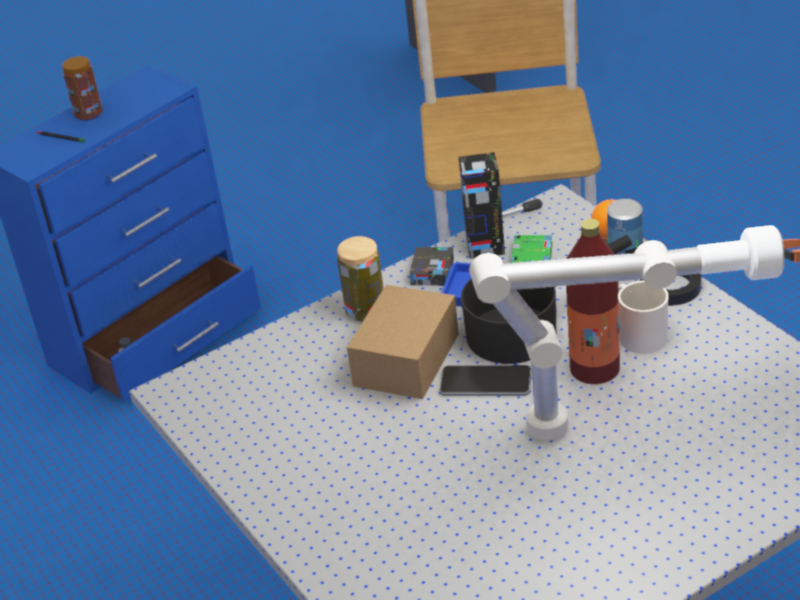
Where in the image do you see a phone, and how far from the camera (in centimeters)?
(485, 380), 273.5 centimeters

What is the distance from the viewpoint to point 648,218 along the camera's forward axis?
14.624 feet

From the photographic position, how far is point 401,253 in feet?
14.587

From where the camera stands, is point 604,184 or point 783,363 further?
point 604,184

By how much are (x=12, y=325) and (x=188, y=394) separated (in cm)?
172.0

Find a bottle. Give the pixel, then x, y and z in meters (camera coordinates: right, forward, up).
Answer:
(593, 316), at (0.325, 2.617, -0.028)

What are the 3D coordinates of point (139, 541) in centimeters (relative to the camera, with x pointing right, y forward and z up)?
(-61.0, 364.7, -56.6)

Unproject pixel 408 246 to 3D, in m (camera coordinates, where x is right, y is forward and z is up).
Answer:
(0.024, 4.470, 0.154)

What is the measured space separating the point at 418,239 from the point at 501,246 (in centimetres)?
147.8

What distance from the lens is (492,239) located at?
9.877 feet

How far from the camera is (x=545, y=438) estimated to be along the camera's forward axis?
8.532ft

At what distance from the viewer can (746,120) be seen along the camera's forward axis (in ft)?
15.789

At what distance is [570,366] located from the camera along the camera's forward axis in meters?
2.730

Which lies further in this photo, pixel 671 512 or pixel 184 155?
pixel 184 155

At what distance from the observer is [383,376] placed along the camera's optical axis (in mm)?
2725

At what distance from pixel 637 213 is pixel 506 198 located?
173.0cm

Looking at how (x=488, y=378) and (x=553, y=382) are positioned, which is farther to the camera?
(x=488, y=378)

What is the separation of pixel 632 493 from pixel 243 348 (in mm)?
802

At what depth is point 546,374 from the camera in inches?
99.76
